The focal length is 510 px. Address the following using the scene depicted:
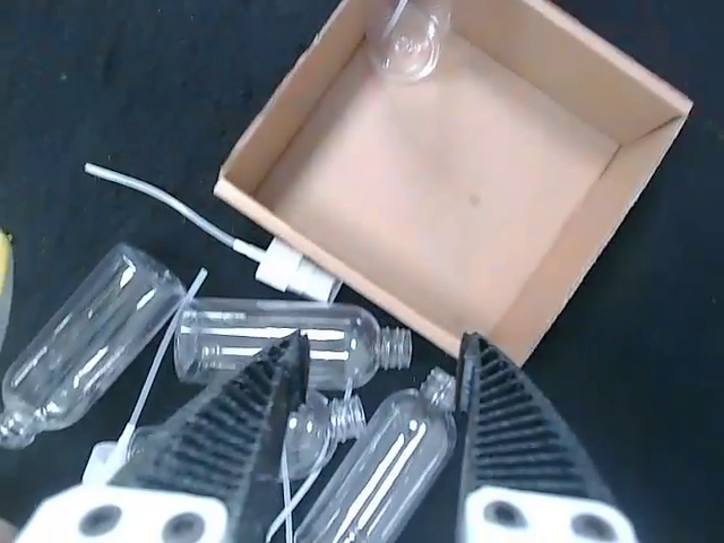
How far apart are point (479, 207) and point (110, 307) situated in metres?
0.194

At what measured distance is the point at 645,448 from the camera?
269 millimetres

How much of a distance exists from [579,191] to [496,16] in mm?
98

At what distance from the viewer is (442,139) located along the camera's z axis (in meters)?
0.272

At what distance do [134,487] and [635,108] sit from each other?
254 millimetres

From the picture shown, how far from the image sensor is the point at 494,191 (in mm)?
271

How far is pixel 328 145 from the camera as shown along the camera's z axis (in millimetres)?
273

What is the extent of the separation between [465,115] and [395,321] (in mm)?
115

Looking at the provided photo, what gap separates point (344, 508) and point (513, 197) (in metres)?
0.178

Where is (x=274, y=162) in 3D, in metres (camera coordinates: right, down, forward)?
(-0.043, -0.055, 0.272)

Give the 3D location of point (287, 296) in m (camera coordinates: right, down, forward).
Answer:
(-0.036, 0.017, 0.270)

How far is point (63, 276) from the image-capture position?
280 mm

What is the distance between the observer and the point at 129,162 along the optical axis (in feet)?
0.912

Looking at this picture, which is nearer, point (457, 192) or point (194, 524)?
point (194, 524)

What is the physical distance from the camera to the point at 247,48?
28.0 centimetres

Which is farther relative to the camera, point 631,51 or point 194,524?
point 631,51

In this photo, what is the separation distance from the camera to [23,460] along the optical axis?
27.9cm

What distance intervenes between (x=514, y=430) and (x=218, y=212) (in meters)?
0.216

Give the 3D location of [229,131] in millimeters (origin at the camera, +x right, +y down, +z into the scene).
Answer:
(-69, -72, 277)

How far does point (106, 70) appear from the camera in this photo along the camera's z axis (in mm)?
280
